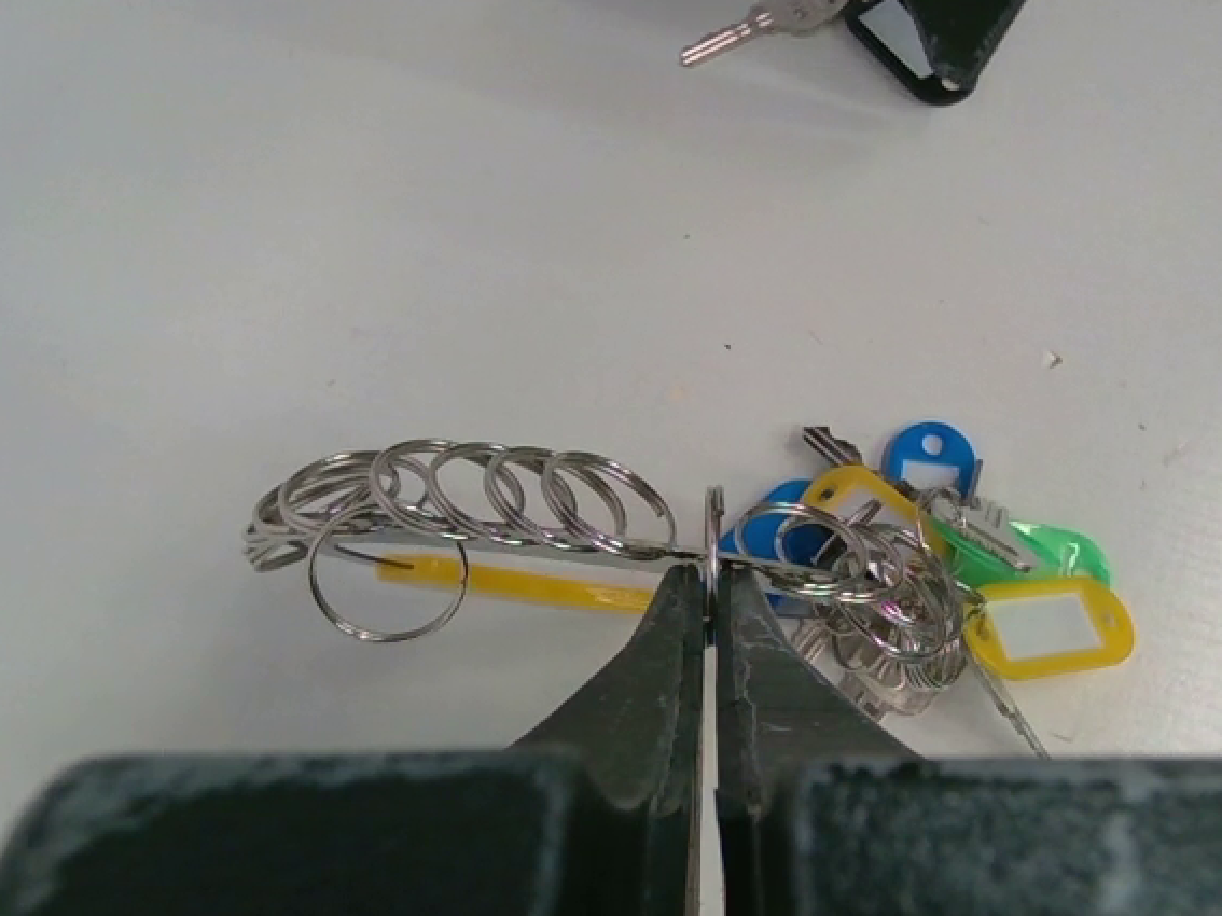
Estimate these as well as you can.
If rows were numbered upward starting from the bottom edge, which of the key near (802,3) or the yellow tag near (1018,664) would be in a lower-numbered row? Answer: The yellow tag.
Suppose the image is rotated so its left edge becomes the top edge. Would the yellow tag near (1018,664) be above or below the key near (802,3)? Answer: Below.
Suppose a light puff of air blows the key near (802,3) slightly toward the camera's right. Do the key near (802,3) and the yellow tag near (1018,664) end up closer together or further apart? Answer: Closer together.
